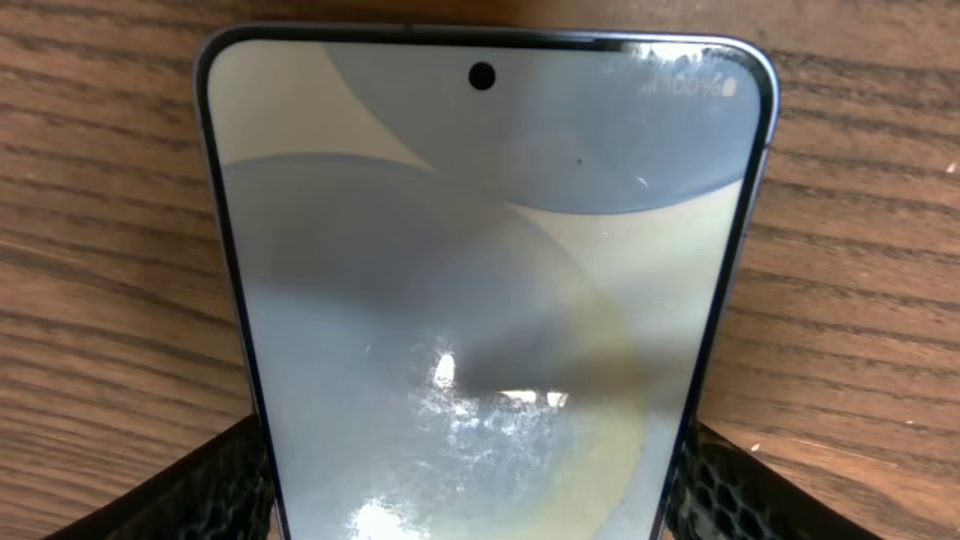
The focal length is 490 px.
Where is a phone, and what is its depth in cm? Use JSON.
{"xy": [485, 182], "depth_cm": 6.2}
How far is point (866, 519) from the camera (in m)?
0.104
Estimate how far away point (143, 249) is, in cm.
8.2
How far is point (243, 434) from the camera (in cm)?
8.2
